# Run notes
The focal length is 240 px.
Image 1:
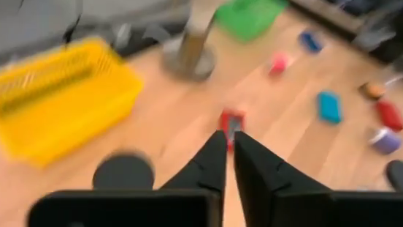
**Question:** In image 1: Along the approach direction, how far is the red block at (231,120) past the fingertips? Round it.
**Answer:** About 9 inches

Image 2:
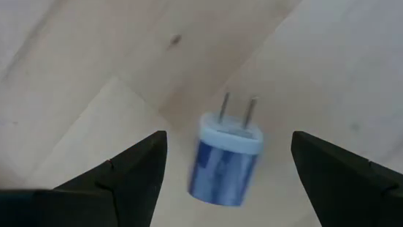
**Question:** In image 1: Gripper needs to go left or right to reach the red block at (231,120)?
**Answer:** Right

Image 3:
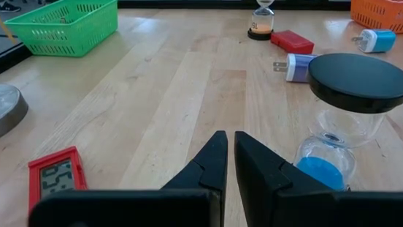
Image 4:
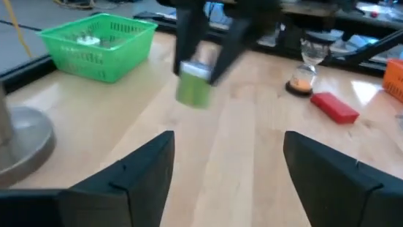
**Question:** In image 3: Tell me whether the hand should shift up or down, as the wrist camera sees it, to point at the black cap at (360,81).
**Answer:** Up

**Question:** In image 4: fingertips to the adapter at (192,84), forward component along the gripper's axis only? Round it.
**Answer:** About 4 inches

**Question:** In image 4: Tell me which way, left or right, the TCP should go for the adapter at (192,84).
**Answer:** Left

